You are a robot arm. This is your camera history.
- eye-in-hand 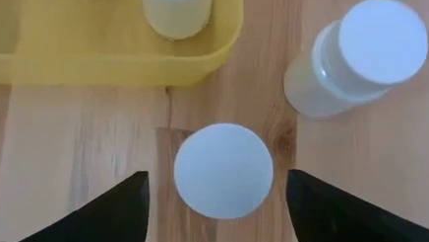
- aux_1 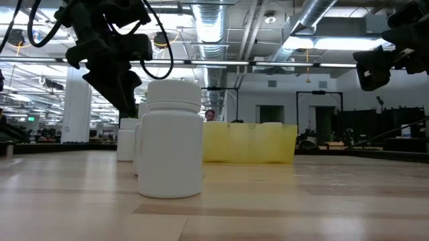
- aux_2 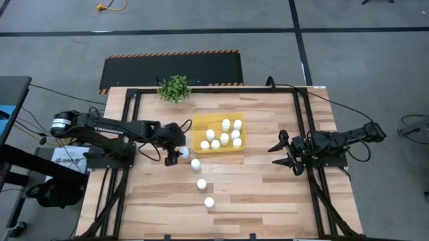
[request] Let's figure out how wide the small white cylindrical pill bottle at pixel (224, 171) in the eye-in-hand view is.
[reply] The small white cylindrical pill bottle at pixel (224, 171) in the eye-in-hand view: about 3.6 centimeters.
